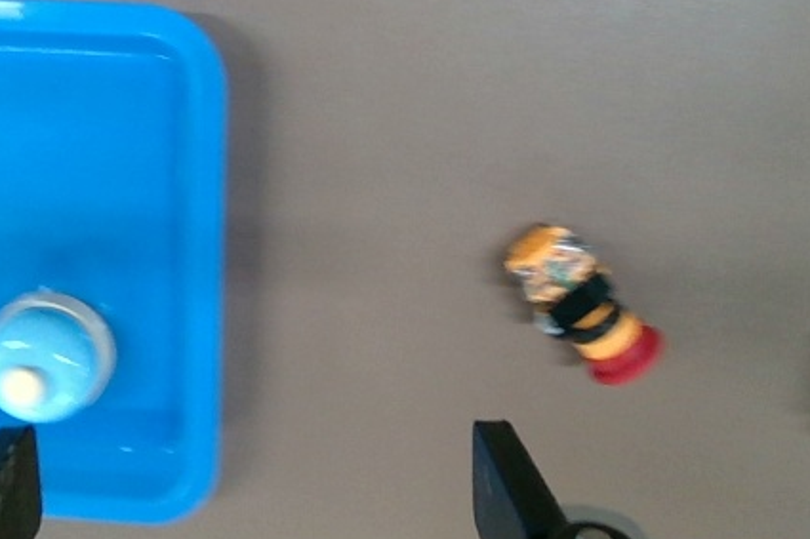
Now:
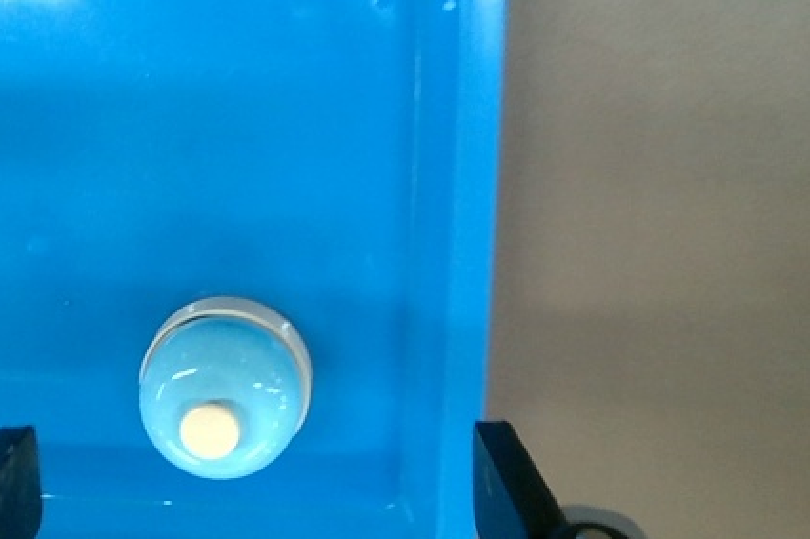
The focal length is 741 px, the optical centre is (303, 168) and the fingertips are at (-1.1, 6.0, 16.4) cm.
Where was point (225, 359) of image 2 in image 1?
[36, 337]
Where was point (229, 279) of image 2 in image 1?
[51, 277]
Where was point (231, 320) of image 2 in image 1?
[47, 310]
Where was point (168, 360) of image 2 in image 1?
out of view
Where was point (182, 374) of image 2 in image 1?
[6, 346]
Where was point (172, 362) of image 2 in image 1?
[1, 337]
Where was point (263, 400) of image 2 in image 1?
[62, 367]
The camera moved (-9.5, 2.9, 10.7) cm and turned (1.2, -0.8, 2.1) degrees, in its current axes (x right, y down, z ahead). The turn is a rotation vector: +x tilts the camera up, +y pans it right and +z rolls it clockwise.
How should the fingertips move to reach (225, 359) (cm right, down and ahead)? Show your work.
Same point in image 1: (36, 337)
Lens distortion: small
Corrected for the turn = (36, 337) rotated by (-1.2, 0.8, -2.1) degrees = (53, 362)
Shift in x = 53 - 225 = -172 px
Pixels from centre = 53 - 303 = -250 px
Depth = (focal length * move right - pixels from centre * move ahead) / shift = (741 * (-9.5) - (-250) * 10.7) / (-172) = (-7039.5 - (-2675)) / (-172) = -4364.5 / (-172) = 25.4 cm
Right of the camera = (x - centre x) * depth / focal length = (225 - 303) * 25.4 / 741 = -2.7 cm
Down from the camera = (y - centre y) * depth / focal length = (359 - 168) * 25.4 / 741 = 6.5 cm
Offset = (right, down, depth) - fingertips = (-2.7, 6.5, 25.4) - (-1.1, 6.0, 16.4) = (-1.6, 0.5, 9.0) cm
Between the fingers? no
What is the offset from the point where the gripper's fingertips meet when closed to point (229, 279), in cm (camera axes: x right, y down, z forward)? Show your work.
Same point in image 1: (51, 277)
Lens distortion: small
Corrected for the turn = (51, 277) rotated by (-1.2, 0.8, -2.1) degrees = (66, 301)
Shift in x = 66 - 229 = -163 px
Pixels from centre = 66 - 303 = -237 px
Depth = (focal length * move right - pixels from centre * move ahead) / shift = (741 * (-9.5) - (-237) * 10.7) / (-163) = (-7039.5 - (-2535.9)) / (-163) = -4503.6 / (-163) = 27.6 cm
Right of the camera = (x - centre x) * depth / focal length = (229 - 303) * 27.6 / 741 = -2.8 cm
Down from the camera = (y - centre y) * depth / focal length = (279 - 168) * 27.6 / 741 = 4.1 cm
Offset = (right, down, depth) - fingertips = (-2.8, 4.1, 27.6) - (-1.1, 6.0, 16.4) = (-1.7, -1.9, 11.2) cm
Between the fingers? no
